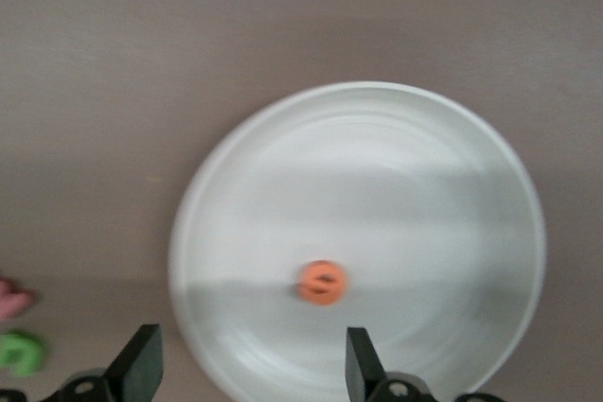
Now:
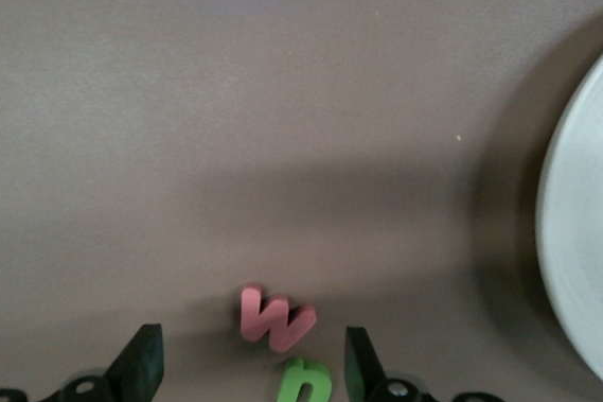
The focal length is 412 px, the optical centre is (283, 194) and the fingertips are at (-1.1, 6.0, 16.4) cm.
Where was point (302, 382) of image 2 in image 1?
[14, 347]
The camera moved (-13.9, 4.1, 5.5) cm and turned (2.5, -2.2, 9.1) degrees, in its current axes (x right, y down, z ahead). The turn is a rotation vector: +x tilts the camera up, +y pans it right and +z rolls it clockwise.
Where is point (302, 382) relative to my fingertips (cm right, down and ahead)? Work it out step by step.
Same point in image 1: (14, 347)
Lens distortion: small
With the camera's turn undone = (14, 347) rotated by (-2.5, 2.2, -9.1) degrees = (60, 404)
Shift in x = 60 - 302 = -242 px
Pixels from centre = 60 - 283 = -223 px
Depth = (focal length × move right - pixels from centre × move ahead) / shift = (412 × (-13.9) - (-223) × 5.5) / (-242) = (-5726.8 - (-1226.5)) / (-242) = -4500.3 / (-242) = 18.6 cm
Right of the camera = (x - centre x) × depth / focal length = (302 - 283) × 18.6 / 412 = 0.9 cm
Down from the camera = (y - centre y) × depth / focal length = (382 - 194) × 18.6 / 412 = 8.5 cm
From the fingertips = (right, down, depth) - fingertips = (0.9, 8.5, 18.6) - (-1.1, 6.0, 16.4) = (2.0, 2.5, 2.2) cm
If I closed now, would that point be between the fingertips? no
